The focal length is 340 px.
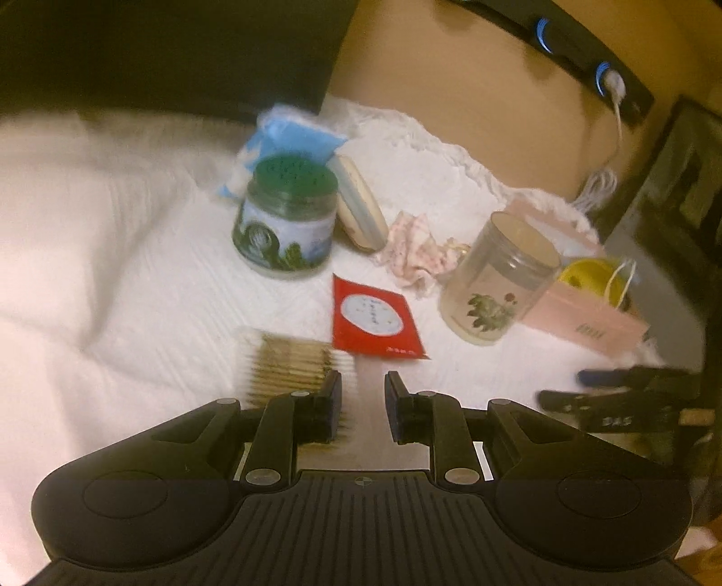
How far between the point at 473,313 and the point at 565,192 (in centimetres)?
42.8

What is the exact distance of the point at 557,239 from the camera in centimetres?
47.4

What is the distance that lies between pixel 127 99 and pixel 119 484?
0.359 metres

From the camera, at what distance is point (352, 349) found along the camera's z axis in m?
0.214

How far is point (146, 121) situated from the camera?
0.279m

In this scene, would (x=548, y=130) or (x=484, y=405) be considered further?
(x=548, y=130)

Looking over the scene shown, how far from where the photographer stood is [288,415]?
8.3 centimetres

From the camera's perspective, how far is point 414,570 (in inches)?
1.50

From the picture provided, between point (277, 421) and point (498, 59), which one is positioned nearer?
point (277, 421)

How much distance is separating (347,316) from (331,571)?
0.660 ft

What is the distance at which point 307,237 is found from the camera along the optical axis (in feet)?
0.787

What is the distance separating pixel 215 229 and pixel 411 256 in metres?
0.168

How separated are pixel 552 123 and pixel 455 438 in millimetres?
554

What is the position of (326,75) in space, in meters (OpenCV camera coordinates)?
(-0.036, -0.201, 0.259)

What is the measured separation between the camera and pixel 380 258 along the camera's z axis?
30.7 cm

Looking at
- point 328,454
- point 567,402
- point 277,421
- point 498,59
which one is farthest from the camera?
point 498,59

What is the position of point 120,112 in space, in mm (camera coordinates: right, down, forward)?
(-259, -194, 245)

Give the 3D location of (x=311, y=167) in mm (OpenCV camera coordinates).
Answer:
(-42, -100, 248)

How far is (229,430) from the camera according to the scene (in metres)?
0.076

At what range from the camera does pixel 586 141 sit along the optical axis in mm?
448

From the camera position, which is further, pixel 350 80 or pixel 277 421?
pixel 350 80

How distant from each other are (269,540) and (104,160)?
304mm

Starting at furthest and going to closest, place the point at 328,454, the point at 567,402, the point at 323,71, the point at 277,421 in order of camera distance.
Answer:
the point at 323,71 > the point at 567,402 > the point at 328,454 > the point at 277,421
